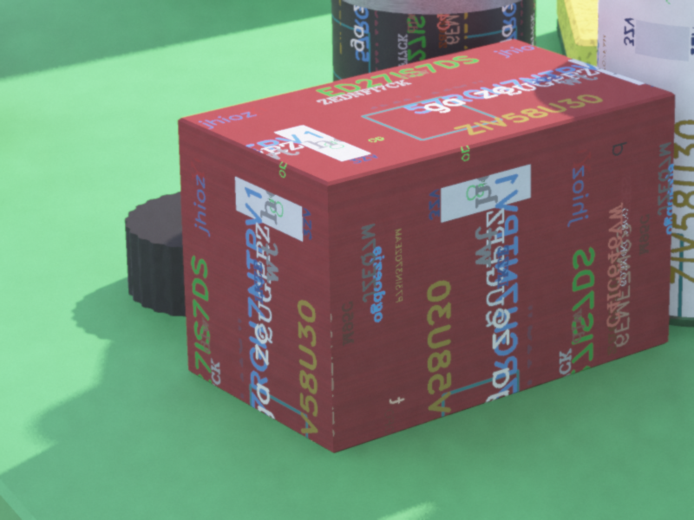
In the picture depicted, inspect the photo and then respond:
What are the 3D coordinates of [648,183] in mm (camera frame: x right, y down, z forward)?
(88, -22, 766)

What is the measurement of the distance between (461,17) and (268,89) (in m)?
0.232

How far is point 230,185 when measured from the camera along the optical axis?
28.86 inches

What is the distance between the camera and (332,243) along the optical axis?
70.0 cm

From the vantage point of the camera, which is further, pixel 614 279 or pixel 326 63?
pixel 326 63

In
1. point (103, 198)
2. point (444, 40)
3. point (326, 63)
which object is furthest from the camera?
point (326, 63)

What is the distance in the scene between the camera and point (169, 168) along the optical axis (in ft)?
3.116

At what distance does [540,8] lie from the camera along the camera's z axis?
1.140 metres

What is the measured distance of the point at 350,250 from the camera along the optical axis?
70.4 centimetres

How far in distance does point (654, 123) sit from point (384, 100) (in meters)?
0.078

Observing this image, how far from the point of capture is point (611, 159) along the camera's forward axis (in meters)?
0.754

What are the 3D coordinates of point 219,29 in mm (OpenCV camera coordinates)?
(-55, -98, 1118)

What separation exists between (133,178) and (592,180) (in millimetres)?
240

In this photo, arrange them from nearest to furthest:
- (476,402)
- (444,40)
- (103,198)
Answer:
(476,402)
(444,40)
(103,198)

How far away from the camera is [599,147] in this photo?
2.459ft

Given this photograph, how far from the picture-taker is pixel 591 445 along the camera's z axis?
0.725 m

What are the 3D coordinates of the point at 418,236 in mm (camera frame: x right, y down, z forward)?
(20, -7, 718)

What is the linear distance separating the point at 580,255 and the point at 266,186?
0.100 metres

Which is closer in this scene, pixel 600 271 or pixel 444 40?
pixel 600 271

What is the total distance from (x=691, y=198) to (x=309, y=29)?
36.2cm

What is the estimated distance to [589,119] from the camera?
2.441 feet

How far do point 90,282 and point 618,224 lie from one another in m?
0.183
